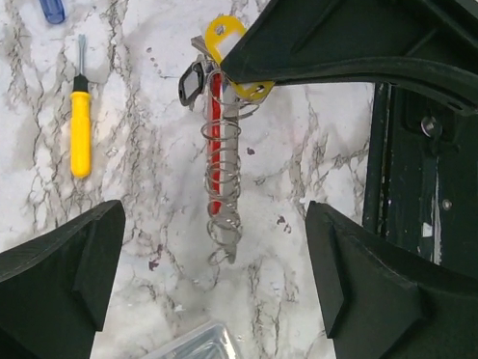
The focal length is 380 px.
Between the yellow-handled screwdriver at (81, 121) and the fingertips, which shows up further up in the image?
The yellow-handled screwdriver at (81, 121) is further up in the image.
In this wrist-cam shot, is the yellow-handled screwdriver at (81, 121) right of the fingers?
nope
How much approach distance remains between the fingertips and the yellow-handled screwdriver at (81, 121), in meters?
About 0.178 m along the axis.
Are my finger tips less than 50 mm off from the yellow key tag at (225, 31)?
nope
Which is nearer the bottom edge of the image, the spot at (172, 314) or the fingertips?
The spot at (172, 314) is nearer the bottom of the image than the fingertips.
